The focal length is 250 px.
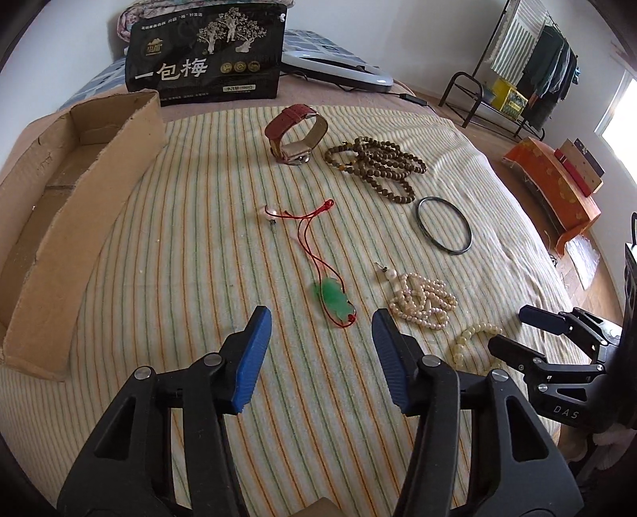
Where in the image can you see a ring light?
(339, 71)

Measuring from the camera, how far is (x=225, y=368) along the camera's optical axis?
0.235 feet

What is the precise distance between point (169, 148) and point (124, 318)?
0.589 feet

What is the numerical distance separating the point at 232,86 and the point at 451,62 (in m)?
2.089

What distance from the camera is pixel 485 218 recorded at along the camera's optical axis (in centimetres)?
25.1

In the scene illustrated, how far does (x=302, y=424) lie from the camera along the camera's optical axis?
4.39 inches

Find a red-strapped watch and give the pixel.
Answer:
[296,133]

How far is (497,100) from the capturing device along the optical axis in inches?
52.10

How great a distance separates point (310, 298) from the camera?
0.508 feet

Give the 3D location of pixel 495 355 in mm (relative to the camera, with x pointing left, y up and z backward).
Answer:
(-140, -83, -144)

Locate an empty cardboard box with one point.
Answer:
(59, 198)

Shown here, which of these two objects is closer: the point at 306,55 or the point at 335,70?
the point at 335,70

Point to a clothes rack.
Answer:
(517, 67)

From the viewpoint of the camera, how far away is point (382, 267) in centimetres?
18.0

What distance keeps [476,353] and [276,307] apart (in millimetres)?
159

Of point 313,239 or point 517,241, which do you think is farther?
point 517,241

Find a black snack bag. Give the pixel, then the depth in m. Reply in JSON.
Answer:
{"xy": [205, 54], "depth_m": 0.230}

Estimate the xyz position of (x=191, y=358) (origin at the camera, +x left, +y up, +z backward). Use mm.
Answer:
(73, -62, -117)

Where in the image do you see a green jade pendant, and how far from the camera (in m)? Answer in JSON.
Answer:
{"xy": [333, 298], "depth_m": 0.157}

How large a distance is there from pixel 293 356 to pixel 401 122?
14.32 inches

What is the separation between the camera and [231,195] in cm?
18.5

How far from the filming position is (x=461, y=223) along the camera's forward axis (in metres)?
0.229

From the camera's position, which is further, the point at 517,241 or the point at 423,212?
the point at 517,241
